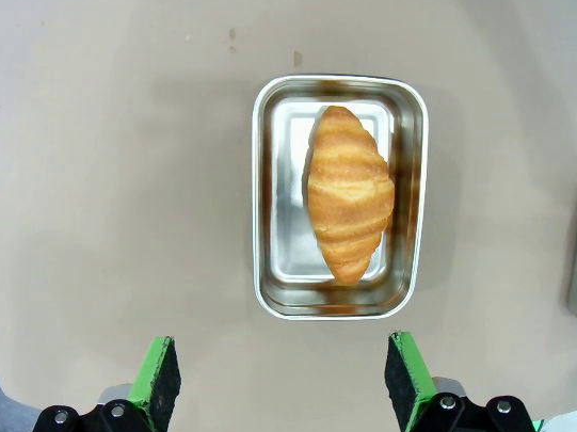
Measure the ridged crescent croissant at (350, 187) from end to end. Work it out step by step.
Actual size ≈ 14.0 cm
Opposite edges: (350, 113), (350, 284)
Apparent size = 284 − 113 = 171 px
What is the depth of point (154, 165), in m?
0.323
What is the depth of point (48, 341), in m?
0.379
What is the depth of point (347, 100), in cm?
30.0
